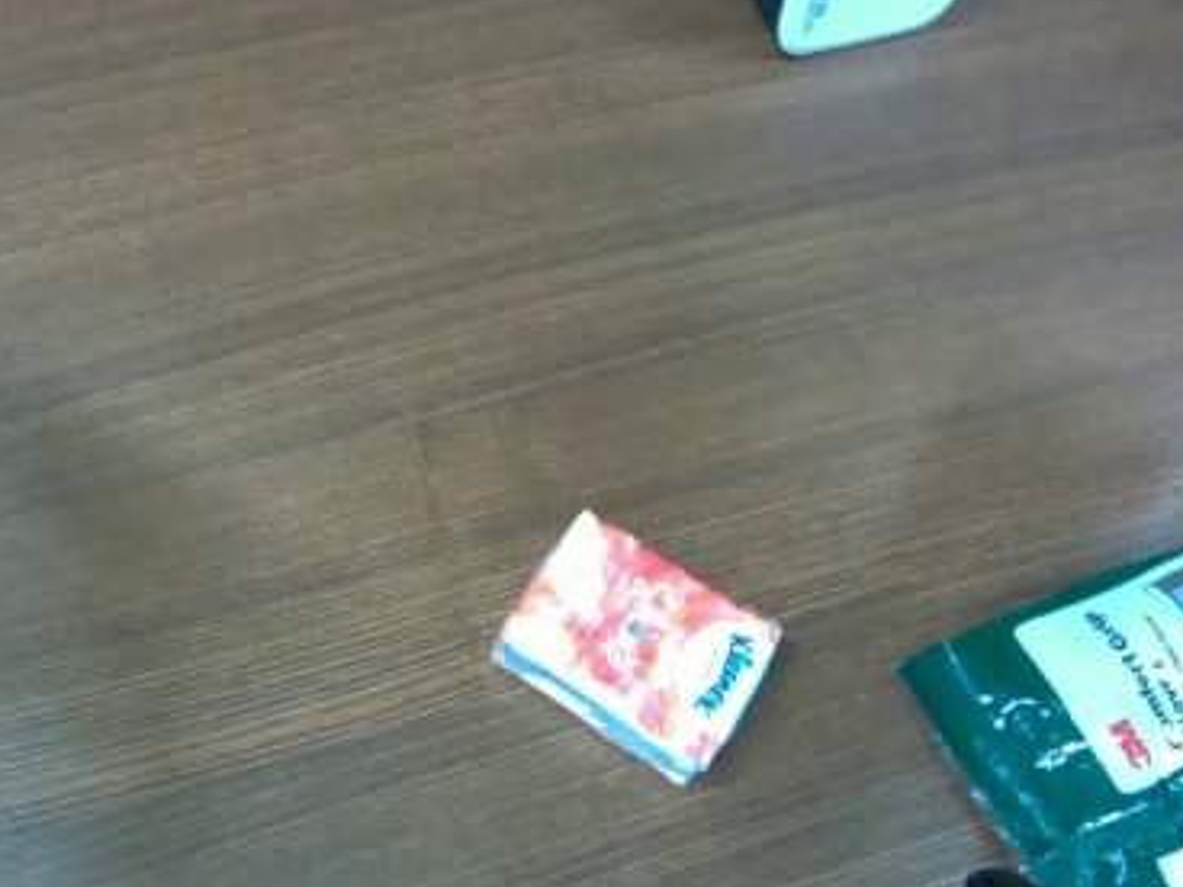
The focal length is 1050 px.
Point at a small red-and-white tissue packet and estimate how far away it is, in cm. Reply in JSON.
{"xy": [628, 637], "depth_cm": 31.6}
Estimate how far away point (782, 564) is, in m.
0.36
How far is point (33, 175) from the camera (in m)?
0.39
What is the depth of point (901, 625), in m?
0.35
